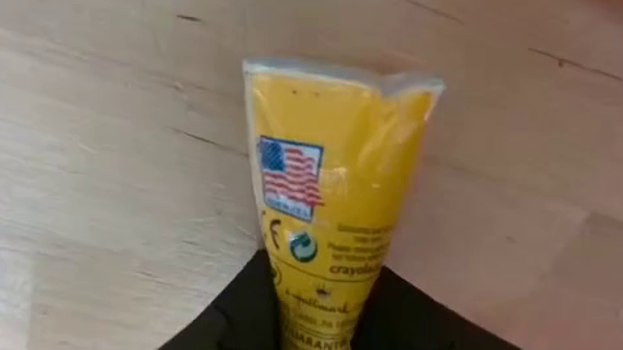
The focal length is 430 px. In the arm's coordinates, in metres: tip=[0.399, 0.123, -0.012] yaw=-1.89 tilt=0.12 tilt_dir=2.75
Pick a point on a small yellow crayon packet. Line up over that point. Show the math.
Small yellow crayon packet: at (336, 187)
Where the gripper would land: (315, 270)
Gap right in the picture ≈ 0.000 m
Gap up in the picture ≈ 0.034 m
Picture right, in the arm's axes = (cos(yaw), sin(yaw)) = (cos(-1.89), sin(-1.89)) = (-0.314, -0.949)
Picture up, in the arm's axes = (-sin(yaw), cos(yaw)) = (0.949, -0.314)
Move = gap right × picture right + gap up × picture up = 0.000 × (-0.314, -0.949) + 0.034 × (0.949, -0.314) = (0.032, -0.011) m
New position = tip + move = (0.399, 0.123) + (0.032, -0.011) = (0.431, 0.112) m
Distance to move = √(0.032² + (-0.011)²) = 0.034 m
Lined up already (within 0.02 m)? 0.034 ≥ 0.02, so no
